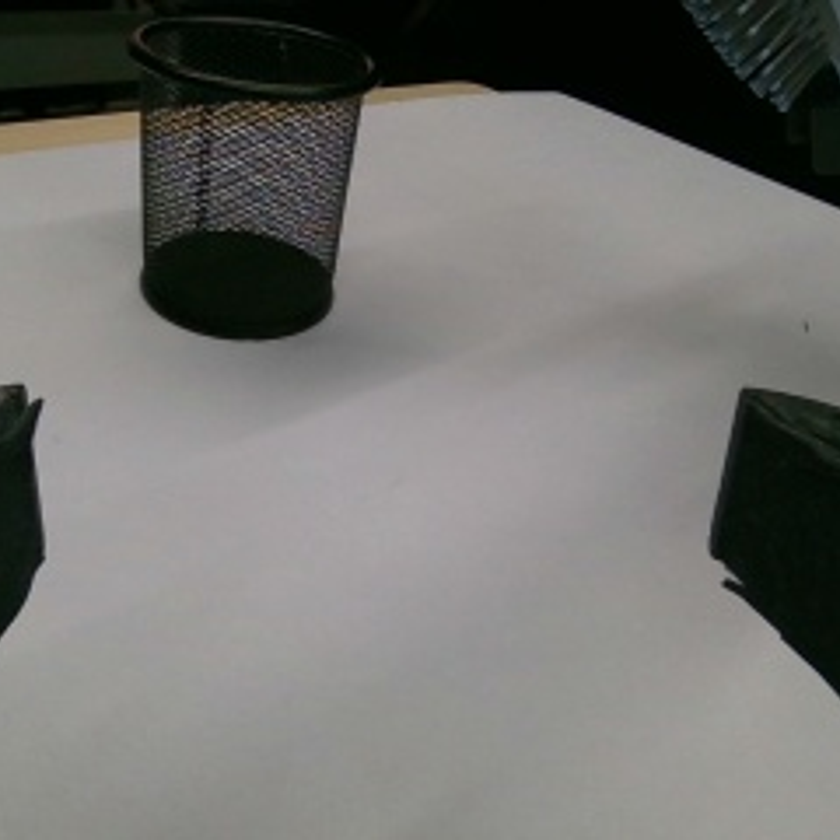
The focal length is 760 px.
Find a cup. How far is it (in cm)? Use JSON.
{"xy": [232, 278], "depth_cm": 28.8}
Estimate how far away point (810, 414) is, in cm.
8.5
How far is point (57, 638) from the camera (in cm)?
19.2
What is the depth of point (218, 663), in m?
0.19
